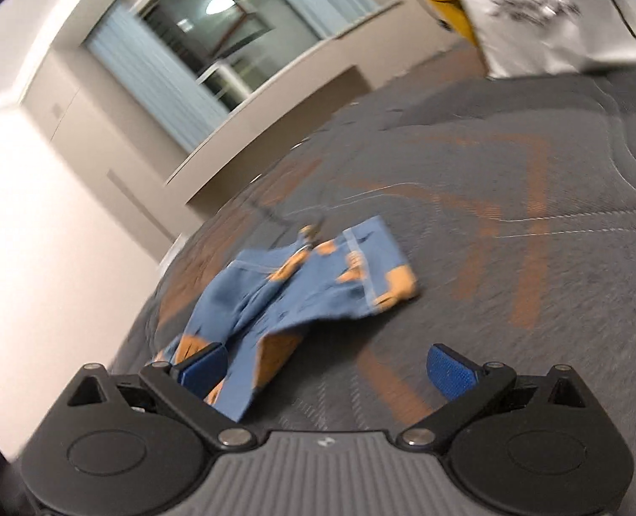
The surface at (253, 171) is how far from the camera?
Roughly 2.22 meters.
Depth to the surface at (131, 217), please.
Roughly 1.96 meters.
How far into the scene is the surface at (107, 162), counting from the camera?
Roughly 1.73 meters.
